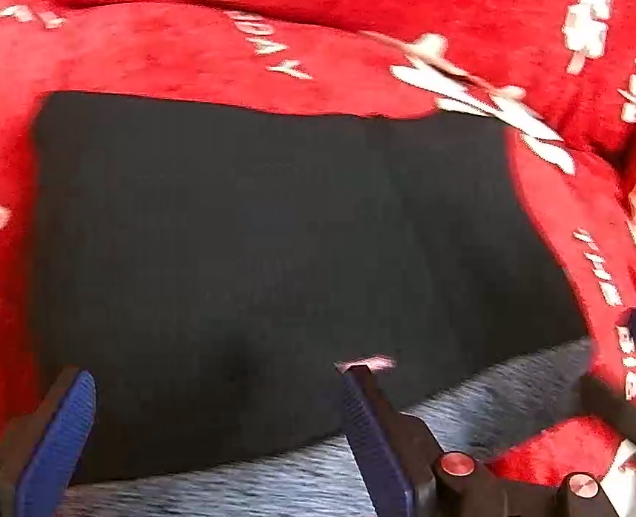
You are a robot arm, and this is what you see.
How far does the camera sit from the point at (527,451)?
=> approximately 30.0 cm
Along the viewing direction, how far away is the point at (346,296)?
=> approximately 19.7 cm
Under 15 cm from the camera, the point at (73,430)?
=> yes
